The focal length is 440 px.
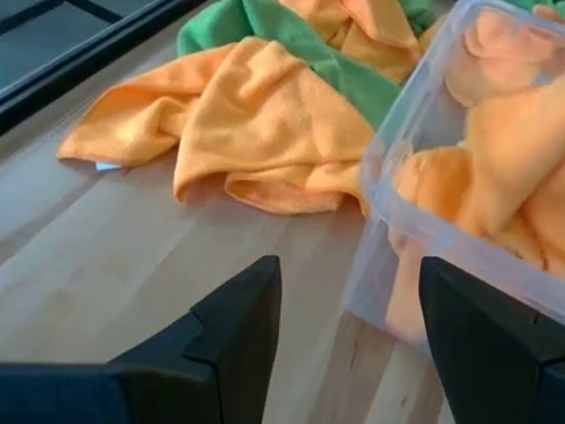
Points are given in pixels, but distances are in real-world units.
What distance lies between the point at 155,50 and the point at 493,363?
480 millimetres

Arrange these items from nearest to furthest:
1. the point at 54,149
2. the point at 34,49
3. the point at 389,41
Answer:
the point at 54,149, the point at 389,41, the point at 34,49

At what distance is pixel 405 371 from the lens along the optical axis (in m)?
0.304

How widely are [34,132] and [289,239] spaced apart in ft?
0.783

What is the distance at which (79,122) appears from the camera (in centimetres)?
39.4

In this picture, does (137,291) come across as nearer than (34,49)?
Yes

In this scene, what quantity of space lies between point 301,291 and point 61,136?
0.811 ft

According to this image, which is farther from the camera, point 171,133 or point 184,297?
point 171,133

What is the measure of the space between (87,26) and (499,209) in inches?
78.93

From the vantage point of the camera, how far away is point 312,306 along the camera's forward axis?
32.6 cm

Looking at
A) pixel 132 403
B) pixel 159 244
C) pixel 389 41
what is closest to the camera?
pixel 132 403

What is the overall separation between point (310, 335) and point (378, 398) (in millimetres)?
62

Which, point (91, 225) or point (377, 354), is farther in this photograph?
point (91, 225)

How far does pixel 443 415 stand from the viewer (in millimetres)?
290

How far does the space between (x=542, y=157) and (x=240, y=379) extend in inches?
8.81

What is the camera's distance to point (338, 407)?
0.286 m

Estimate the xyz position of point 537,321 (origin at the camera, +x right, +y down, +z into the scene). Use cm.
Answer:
(4.2, 1.8, 6.9)

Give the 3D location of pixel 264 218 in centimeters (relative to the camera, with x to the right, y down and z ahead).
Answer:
(-1.4, 0.6, 36.7)

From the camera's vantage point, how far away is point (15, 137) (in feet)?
1.264

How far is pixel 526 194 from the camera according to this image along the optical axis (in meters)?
0.243

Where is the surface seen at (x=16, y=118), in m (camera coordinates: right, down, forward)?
(-0.228, -0.081, 0.392)

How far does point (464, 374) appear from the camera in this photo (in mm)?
81

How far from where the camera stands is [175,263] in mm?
334
